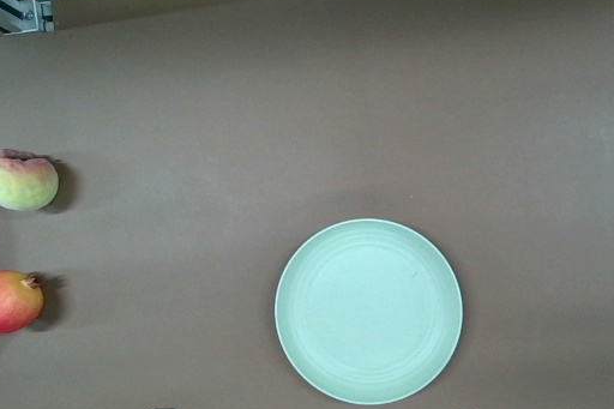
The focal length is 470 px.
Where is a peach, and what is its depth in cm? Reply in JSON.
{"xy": [18, 180], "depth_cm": 54.6}
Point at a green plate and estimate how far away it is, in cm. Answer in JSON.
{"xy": [368, 311], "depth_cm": 57.8}
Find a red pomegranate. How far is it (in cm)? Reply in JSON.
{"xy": [4, 304], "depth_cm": 55.9}
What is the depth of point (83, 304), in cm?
61.6
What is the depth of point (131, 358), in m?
0.614
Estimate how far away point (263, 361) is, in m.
0.598
